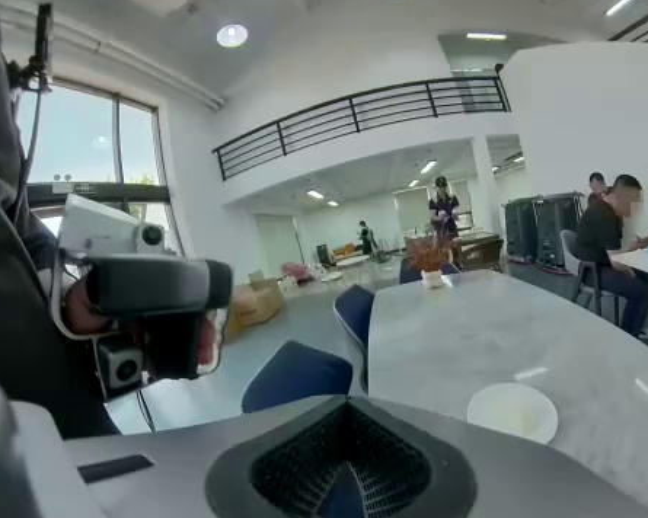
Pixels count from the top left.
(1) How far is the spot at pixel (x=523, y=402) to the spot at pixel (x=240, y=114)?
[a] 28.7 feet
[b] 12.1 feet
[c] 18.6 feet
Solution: c
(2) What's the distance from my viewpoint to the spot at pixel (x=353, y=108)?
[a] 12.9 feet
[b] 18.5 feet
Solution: a
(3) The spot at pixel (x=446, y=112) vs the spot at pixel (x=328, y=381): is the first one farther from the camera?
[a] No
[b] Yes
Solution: b
